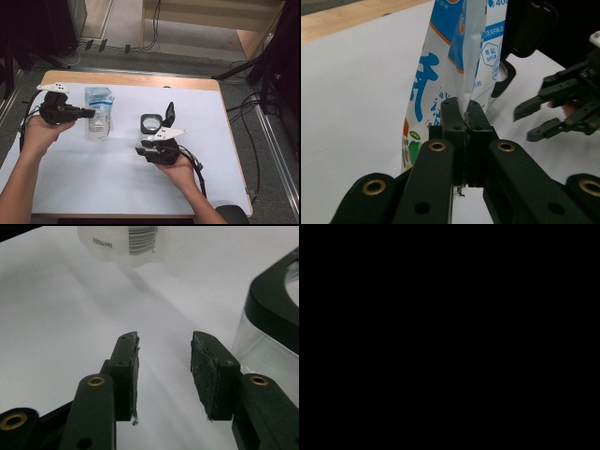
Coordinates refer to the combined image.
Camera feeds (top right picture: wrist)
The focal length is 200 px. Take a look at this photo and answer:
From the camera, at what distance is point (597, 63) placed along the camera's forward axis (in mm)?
223

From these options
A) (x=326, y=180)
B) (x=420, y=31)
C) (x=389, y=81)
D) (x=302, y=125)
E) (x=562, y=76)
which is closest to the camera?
(x=326, y=180)

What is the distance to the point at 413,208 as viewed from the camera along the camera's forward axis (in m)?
0.049

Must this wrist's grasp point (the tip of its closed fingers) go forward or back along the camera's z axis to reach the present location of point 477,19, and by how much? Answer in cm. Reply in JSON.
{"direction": "back", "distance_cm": 2.8}

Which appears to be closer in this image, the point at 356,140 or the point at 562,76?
the point at 356,140

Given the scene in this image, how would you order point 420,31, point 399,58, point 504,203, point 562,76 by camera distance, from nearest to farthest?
point 504,203 < point 562,76 < point 399,58 < point 420,31

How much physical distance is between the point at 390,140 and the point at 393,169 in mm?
38

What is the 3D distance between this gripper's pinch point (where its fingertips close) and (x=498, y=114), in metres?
0.251

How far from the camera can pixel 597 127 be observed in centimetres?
23.0

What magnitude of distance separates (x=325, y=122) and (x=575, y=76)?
0.319 metres

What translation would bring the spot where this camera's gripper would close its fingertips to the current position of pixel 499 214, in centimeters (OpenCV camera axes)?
(1.4, 3.4, -4.0)

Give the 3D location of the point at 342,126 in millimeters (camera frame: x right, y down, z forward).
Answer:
(-134, 18, 244)

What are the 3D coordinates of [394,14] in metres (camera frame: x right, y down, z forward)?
(-0.118, -0.206, 0.420)

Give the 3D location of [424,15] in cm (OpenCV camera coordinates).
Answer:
(-5.9, -21.9, 45.4)

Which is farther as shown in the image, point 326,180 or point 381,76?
point 381,76

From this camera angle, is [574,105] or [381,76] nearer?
[574,105]

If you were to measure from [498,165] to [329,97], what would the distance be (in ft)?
0.865

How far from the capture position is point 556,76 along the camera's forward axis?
0.274 metres

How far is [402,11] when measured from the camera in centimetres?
43.5

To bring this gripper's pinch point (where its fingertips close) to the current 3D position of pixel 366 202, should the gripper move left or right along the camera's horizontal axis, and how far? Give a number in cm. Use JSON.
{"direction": "left", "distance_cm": 2.5}

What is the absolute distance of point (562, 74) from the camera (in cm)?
27.1

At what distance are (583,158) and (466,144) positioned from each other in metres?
0.361

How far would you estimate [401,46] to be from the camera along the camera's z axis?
0.367 meters

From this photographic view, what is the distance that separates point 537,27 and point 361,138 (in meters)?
0.268

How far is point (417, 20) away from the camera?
43.3cm

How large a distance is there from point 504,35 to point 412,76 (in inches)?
6.03

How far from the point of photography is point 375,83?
0.299 meters
